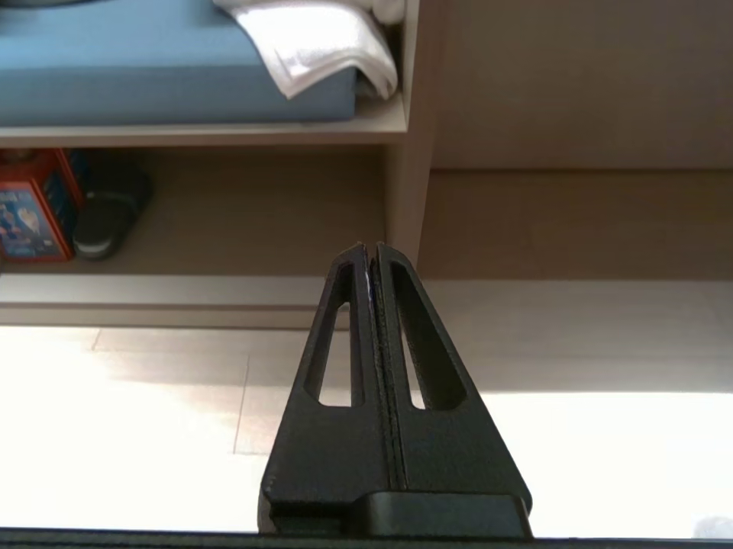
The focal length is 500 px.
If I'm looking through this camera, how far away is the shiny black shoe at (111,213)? 97 cm
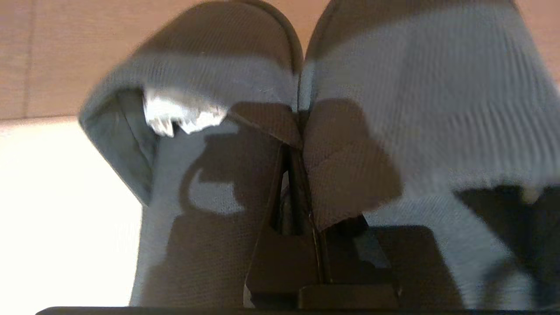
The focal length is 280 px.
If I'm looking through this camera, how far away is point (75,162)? 25 cm
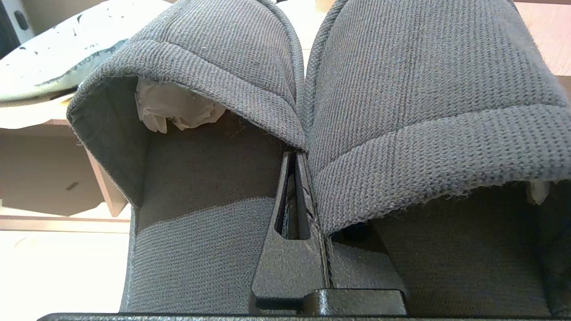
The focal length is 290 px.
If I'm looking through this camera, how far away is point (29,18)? 94 cm
